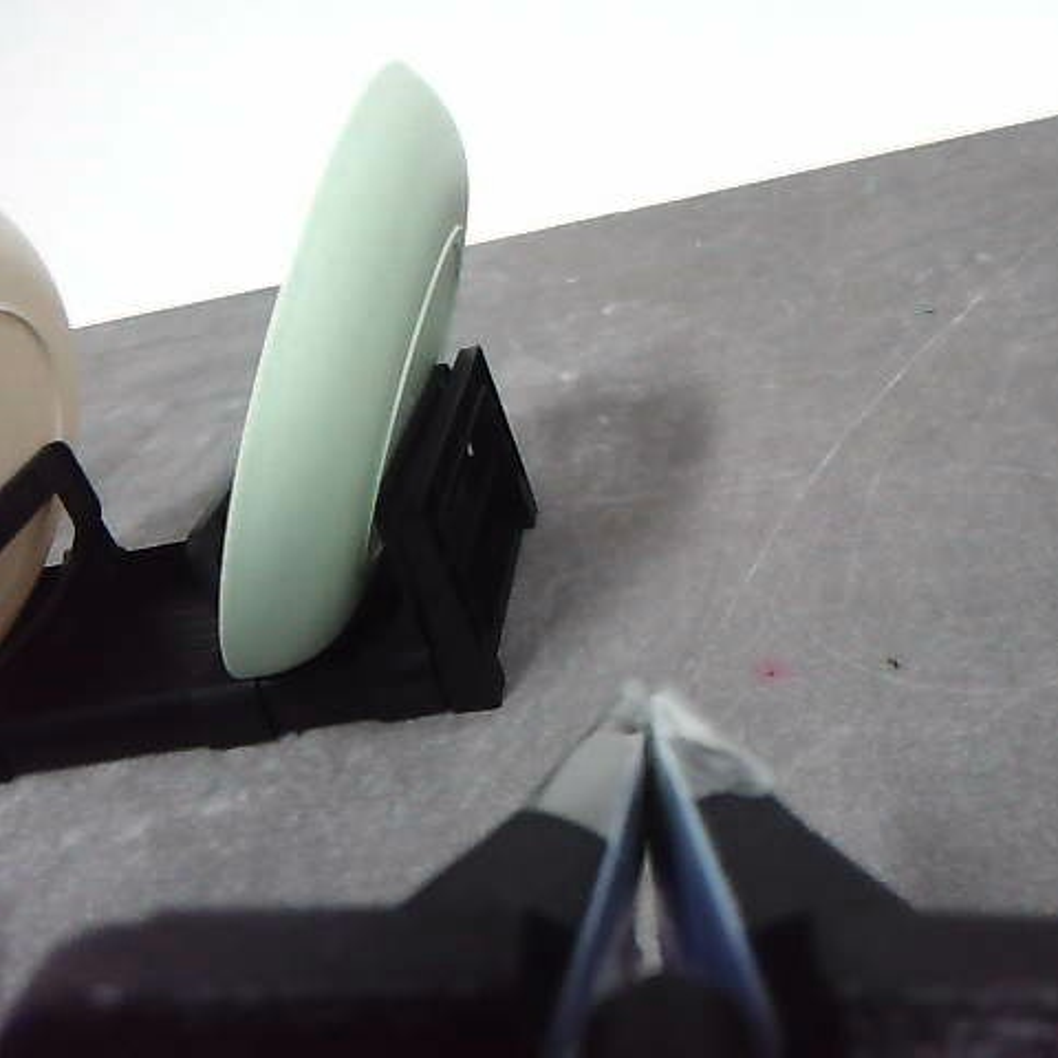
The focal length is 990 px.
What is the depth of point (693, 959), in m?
0.097
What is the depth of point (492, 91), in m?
0.699
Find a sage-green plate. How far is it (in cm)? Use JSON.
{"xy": [360, 318], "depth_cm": 24.3}
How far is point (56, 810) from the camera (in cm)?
33.2
